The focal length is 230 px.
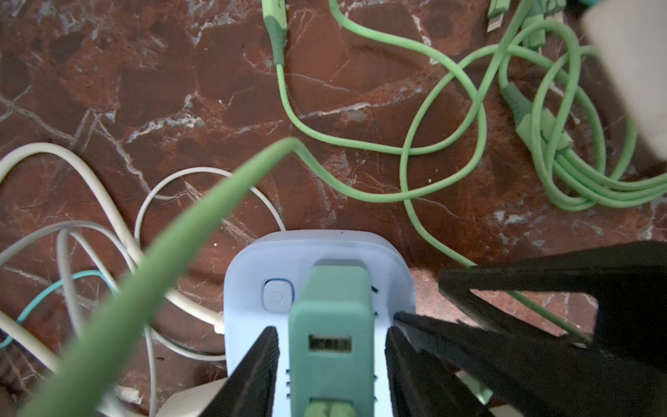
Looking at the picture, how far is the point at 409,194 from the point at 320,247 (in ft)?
0.197

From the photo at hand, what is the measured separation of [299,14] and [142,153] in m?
0.130

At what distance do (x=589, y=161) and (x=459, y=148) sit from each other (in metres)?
0.066

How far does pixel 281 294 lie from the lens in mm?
116

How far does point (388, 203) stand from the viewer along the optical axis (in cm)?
13.9

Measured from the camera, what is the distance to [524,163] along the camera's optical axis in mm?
128

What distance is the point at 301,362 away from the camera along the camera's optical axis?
2.68 inches

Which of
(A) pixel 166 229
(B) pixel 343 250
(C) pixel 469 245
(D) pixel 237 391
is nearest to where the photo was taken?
(D) pixel 237 391

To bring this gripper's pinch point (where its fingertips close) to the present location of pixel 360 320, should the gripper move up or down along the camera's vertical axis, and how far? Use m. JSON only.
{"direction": "up", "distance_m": 0.021}

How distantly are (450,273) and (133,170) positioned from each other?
206 millimetres

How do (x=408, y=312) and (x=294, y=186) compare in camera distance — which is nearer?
(x=408, y=312)

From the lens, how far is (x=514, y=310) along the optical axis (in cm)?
13.5

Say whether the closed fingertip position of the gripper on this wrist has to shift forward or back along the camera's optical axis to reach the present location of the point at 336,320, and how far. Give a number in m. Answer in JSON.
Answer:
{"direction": "back", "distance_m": 0.027}

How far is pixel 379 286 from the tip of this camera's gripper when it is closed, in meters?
0.034

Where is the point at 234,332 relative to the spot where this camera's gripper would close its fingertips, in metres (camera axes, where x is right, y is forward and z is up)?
(-0.050, 0.027, -0.010)

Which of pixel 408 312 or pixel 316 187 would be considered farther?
pixel 316 187

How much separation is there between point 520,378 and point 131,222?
0.702 ft

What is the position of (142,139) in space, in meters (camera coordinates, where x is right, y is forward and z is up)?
(-0.125, 0.154, 0.042)

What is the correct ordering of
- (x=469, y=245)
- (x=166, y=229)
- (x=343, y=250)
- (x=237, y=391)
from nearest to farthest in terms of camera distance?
1. (x=237, y=391)
2. (x=343, y=250)
3. (x=469, y=245)
4. (x=166, y=229)

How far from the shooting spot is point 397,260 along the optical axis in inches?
4.42

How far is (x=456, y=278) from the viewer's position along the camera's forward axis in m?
0.120

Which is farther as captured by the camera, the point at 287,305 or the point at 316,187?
the point at 316,187

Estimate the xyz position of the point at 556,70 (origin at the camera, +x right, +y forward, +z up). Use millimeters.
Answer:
(104, 108, 59)

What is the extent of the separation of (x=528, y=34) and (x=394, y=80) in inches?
2.61

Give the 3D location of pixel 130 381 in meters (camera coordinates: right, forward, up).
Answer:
(-0.149, 0.173, -0.120)

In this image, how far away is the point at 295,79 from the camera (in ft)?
0.454

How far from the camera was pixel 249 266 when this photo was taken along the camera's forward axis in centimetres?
11.7
